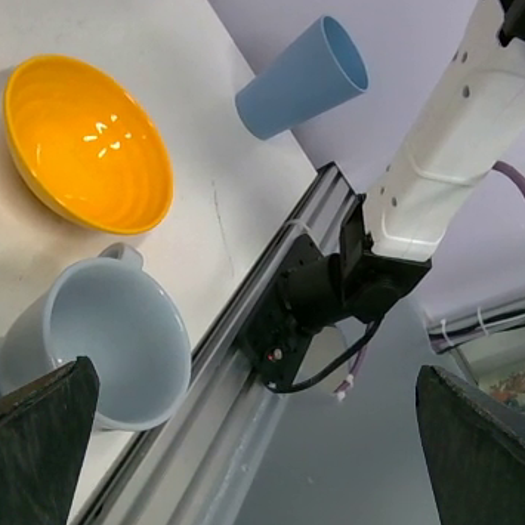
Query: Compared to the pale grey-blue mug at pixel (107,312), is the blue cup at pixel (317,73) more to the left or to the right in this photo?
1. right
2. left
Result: 1.
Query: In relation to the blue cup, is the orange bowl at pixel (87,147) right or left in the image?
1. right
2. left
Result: 2.
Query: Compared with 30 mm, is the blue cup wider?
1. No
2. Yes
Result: 2.
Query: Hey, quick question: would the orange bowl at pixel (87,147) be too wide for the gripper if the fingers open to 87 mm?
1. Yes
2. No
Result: 1.
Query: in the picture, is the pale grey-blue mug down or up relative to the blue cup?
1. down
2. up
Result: 1.
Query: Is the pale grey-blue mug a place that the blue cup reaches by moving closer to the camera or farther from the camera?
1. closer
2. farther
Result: 1.
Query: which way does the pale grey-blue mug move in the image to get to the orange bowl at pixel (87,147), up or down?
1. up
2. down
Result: 1.
